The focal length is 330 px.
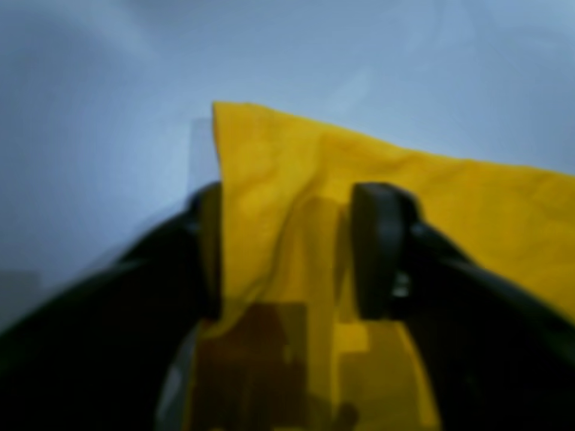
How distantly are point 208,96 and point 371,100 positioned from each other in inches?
2.72

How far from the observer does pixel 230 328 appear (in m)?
0.107

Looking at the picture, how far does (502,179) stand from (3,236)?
0.185 meters

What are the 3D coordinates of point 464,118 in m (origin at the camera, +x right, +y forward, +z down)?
(0.085, 0.152, -0.046)

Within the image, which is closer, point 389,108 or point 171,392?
point 171,392

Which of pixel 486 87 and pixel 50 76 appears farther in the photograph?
pixel 486 87

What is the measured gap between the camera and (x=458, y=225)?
129mm

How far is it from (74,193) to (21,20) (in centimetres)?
6.3

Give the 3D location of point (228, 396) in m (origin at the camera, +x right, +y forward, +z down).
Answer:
(-0.019, 0.105, 0.059)

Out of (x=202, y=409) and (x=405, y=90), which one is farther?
(x=405, y=90)

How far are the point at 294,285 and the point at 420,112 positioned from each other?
3.90 inches

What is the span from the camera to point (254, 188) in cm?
11.3

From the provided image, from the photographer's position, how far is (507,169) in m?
0.137

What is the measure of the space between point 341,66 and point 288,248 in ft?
0.277

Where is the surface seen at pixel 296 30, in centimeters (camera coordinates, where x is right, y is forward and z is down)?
(0.4, 13.8, -7.8)

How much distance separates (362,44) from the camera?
0.145 m

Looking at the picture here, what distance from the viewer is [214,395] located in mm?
105

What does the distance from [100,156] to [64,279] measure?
4.2 cm

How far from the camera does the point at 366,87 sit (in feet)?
0.467

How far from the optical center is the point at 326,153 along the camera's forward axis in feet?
0.406

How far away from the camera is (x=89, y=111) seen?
0.381 feet
